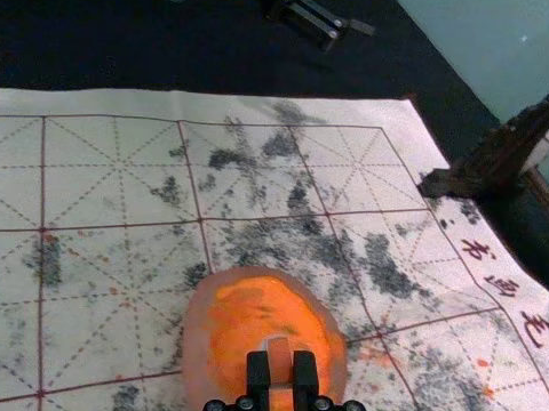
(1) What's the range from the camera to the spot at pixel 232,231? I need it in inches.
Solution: approximately 12.1 in
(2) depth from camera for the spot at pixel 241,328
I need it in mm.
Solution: approximately 249 mm
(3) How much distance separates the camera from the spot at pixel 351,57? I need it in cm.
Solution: approximately 50.5 cm
